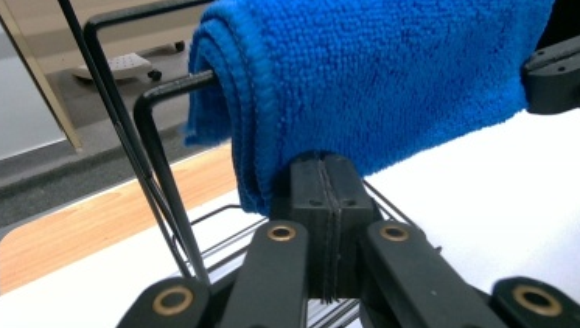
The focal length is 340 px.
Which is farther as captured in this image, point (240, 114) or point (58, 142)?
point (58, 142)

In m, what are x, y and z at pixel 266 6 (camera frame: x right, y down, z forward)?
(-0.006, -0.043, 0.091)

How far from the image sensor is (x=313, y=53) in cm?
10.4

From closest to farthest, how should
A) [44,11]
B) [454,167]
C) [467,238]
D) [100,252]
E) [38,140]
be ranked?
1. [100,252]
2. [467,238]
3. [454,167]
4. [44,11]
5. [38,140]

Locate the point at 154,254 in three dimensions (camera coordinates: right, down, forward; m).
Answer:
(-0.136, 0.091, 0.337)

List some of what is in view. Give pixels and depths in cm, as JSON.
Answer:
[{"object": "towel", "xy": [387, 73], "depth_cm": 11.8}]

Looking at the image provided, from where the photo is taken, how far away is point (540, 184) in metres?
0.429

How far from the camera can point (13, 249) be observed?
13.87 inches

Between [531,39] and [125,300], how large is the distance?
13.73 inches

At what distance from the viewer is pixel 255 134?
0.092 meters

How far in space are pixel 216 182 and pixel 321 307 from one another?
205 millimetres

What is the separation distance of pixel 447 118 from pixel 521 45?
0.153 ft

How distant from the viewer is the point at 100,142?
4.427 ft

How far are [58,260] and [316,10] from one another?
1.235 ft

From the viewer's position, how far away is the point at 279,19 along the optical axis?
101mm

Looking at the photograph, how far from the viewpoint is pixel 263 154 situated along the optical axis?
0.094 meters

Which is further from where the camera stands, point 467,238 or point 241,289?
point 467,238

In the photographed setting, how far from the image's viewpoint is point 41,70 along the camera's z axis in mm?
1090
